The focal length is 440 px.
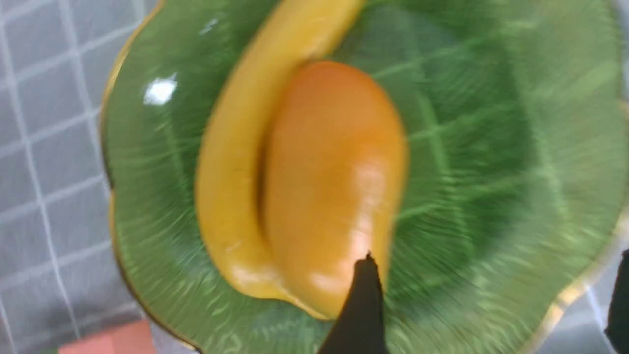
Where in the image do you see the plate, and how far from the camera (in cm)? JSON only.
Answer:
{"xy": [491, 122], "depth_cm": 22.5}

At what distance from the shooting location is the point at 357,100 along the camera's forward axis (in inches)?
7.31

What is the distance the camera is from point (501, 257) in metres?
0.219

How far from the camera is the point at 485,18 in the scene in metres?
0.217

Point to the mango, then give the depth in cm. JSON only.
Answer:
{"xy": [334, 181], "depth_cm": 18.4}

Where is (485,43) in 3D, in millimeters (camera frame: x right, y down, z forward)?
(80, -70, 221)

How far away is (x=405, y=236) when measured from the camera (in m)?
0.235

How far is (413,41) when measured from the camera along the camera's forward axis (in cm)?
23.2

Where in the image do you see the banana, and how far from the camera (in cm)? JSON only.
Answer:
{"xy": [231, 172], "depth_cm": 21.8}

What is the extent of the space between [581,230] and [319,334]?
0.137 m

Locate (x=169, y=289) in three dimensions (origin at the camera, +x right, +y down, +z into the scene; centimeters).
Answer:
(-8.2, 5.6, 23.9)

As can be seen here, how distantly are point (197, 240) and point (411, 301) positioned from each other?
0.124 metres

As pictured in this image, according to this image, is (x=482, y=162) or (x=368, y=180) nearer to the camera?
(x=368, y=180)

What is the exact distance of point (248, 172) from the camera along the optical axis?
0.713 feet

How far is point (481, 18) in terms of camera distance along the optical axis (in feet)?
0.715

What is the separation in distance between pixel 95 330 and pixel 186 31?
19.1 cm

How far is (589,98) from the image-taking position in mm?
195

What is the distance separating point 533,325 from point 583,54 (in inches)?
4.62

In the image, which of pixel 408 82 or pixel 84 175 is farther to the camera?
pixel 84 175
